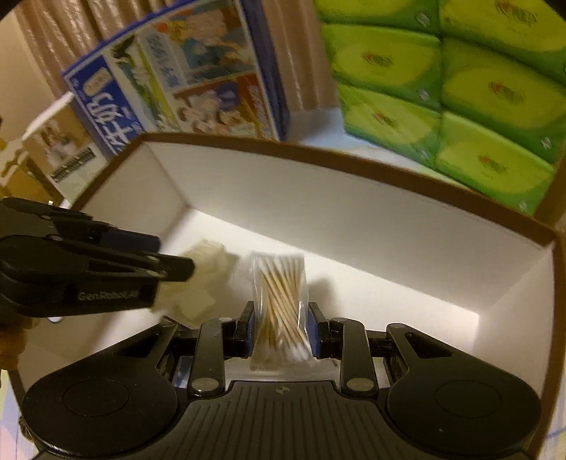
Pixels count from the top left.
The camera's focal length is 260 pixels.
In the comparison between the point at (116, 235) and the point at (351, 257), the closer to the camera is the point at (116, 235).
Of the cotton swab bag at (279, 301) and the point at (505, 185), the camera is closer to the cotton swab bag at (279, 301).
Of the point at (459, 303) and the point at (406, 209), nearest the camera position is the point at (406, 209).
